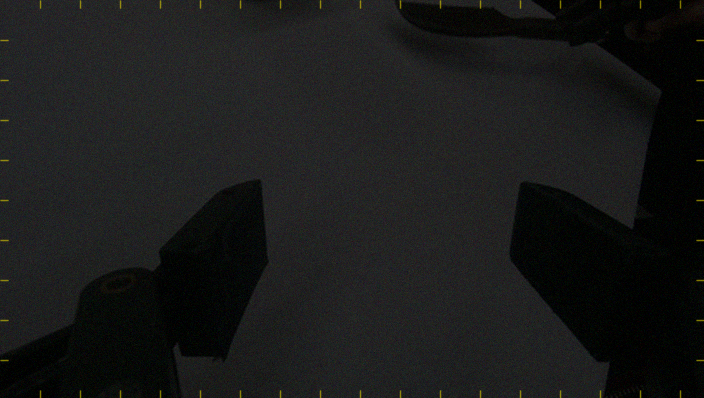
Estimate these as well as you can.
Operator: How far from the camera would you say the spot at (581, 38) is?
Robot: Somewhere near 13.0 inches.
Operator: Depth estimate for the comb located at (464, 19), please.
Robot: Looks like 12.4 inches.
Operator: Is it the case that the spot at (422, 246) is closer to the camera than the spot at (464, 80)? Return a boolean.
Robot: true
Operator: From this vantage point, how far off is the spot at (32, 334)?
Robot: Close to 4.6 inches.
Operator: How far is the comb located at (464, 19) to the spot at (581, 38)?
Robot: About 4.6 inches, straight-line.
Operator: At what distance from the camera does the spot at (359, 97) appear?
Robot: The camera is 9.7 inches from the spot at (359, 97).
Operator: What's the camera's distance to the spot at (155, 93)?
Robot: About 7.4 inches from the camera.
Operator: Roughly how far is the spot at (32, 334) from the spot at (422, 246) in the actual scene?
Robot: That's roughly 6.4 inches.
